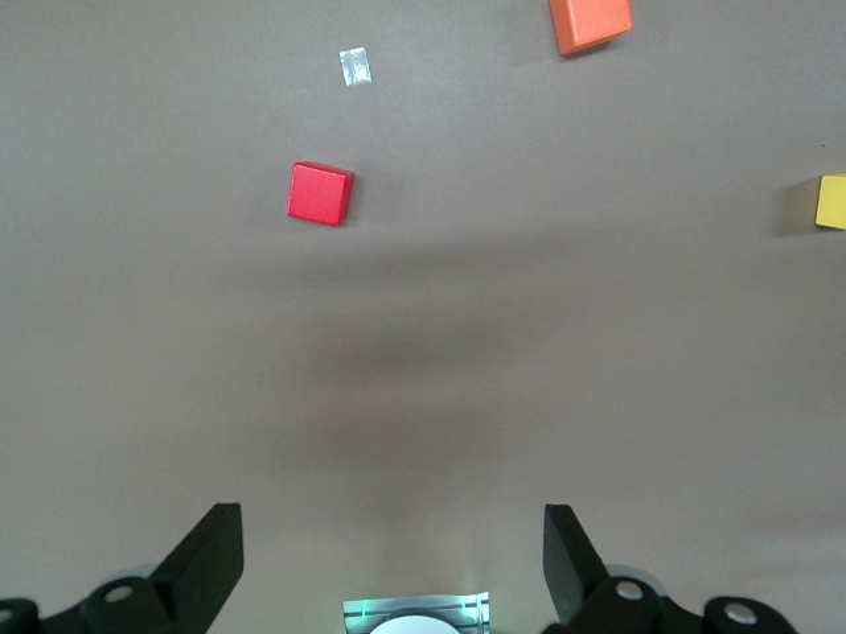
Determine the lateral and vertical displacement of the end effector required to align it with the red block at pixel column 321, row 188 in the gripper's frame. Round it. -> The gripper should go 9 centimetres to the left and 16 centimetres up.
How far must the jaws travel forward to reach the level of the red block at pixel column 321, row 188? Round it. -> I'd say 31 centimetres.
